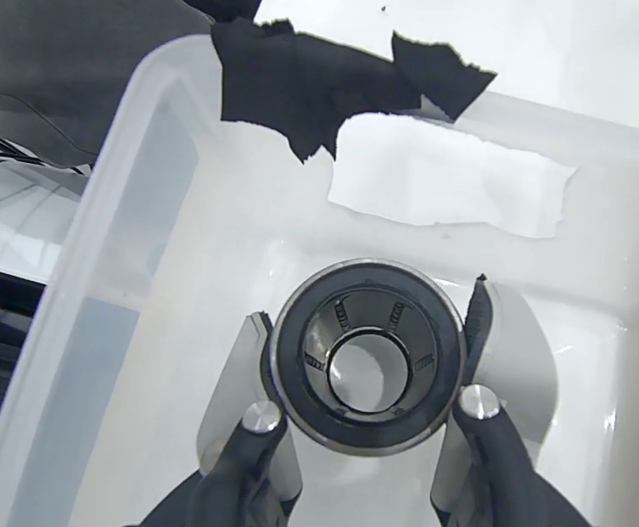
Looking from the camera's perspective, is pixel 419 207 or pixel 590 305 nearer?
pixel 419 207

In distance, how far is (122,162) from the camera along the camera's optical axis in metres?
0.103

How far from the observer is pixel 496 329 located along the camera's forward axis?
0.315 feet

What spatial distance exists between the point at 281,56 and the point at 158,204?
0.050m

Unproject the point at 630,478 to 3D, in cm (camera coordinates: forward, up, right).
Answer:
(13.4, -8.6, 12.4)

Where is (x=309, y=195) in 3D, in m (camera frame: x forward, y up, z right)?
(0.155, 0.024, -0.004)

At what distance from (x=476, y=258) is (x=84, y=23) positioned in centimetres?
34.4

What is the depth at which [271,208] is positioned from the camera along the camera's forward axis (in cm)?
17.7

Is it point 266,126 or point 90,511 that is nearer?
point 266,126

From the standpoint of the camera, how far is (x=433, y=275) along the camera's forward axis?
181mm

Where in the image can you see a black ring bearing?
(366, 371)

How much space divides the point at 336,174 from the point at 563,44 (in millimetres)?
177

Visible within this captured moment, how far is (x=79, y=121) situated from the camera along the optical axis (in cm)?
38.0

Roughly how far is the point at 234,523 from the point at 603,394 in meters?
0.164

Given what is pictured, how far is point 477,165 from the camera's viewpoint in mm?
110

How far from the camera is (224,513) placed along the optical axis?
67mm

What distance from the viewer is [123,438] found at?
0.174m

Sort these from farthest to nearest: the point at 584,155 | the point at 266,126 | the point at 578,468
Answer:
the point at 578,468 → the point at 266,126 → the point at 584,155
